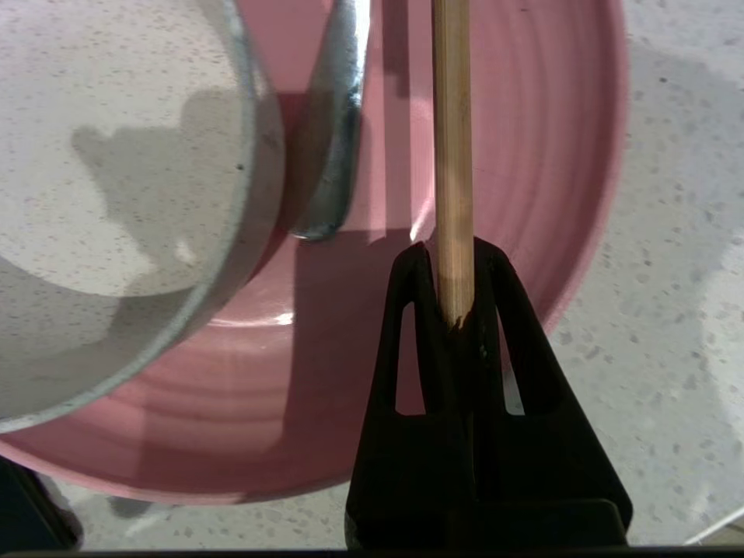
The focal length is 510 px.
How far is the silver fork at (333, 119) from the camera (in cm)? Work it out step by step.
Physical size ~ 1.7 cm
Endpoints: (303, 117), (361, 121)
Size in pixels = sqrt((361 - 303)**2 + (121 - 117)**2) = 58 px
Distance from the camera = focal length * physical size / size in pixels = 510 * 1.7 / 58 = 14.9 cm
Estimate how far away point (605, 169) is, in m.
0.13
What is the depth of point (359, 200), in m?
0.15
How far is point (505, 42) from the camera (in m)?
0.14
